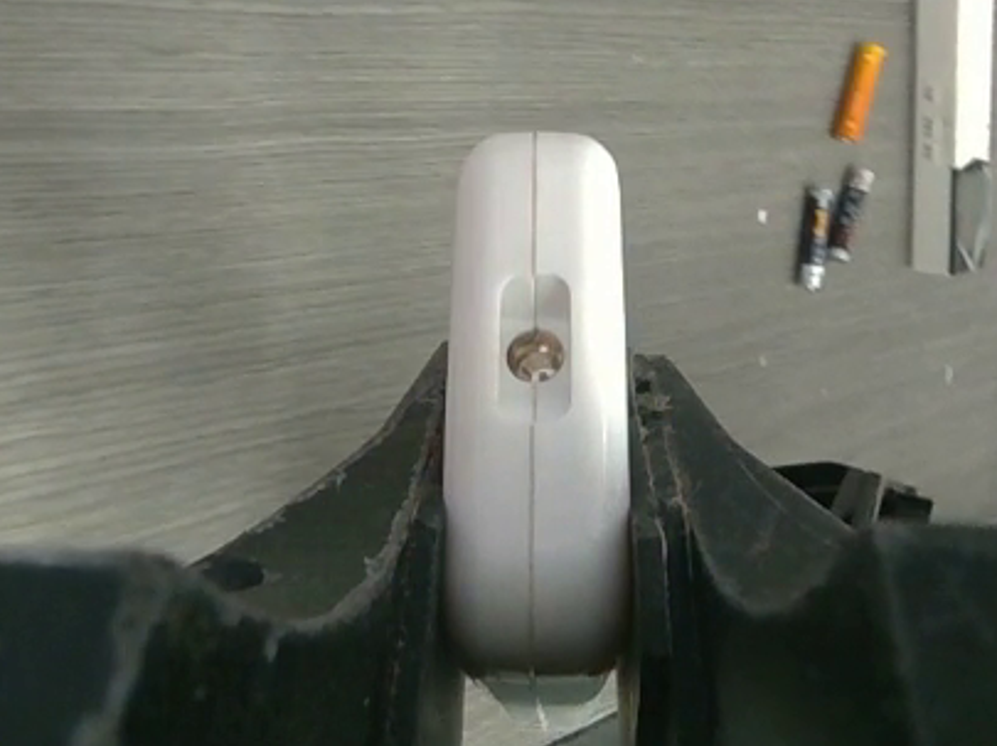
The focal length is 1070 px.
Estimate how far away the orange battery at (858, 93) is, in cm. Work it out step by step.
Physical span ~ 4.3 cm
Edges: (844, 138), (874, 44)
Span in pixels = sqrt((874 - 844)**2 + (138 - 44)**2) = 99 px
Depth = focal length * physical span / span in pixels = 1070 * 4.3 / 99 = 46.5 cm
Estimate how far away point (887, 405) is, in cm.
52.0
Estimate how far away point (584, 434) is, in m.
0.10
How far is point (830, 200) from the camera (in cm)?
46.8
